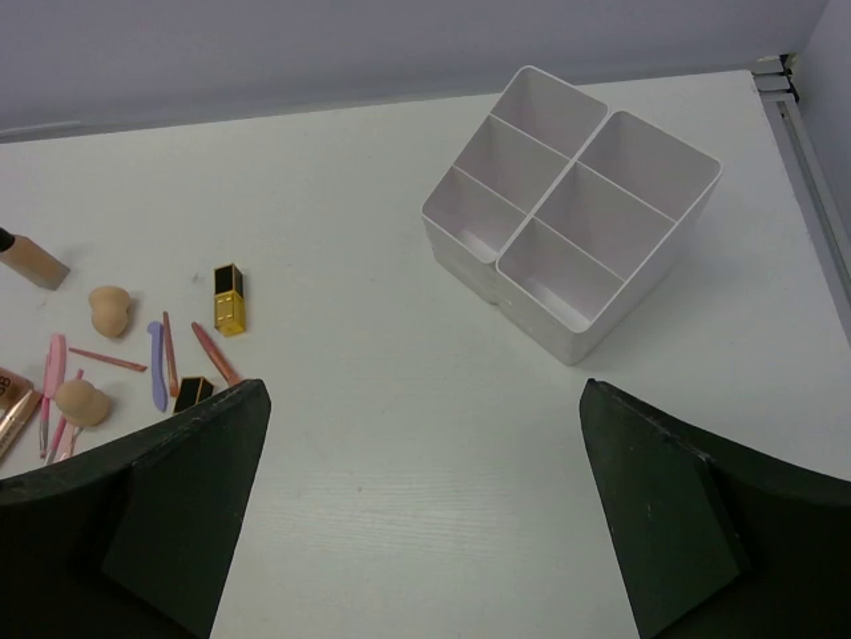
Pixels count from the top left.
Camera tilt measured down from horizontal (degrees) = 60
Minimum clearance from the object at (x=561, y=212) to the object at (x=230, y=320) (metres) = 0.201
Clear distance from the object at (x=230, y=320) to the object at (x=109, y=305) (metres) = 0.098
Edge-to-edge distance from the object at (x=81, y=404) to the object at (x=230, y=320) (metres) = 0.121
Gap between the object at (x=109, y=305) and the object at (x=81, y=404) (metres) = 0.065
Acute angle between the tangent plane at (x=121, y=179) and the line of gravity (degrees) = 90
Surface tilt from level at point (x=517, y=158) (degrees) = 90
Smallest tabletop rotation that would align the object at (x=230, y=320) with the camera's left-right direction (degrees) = 78
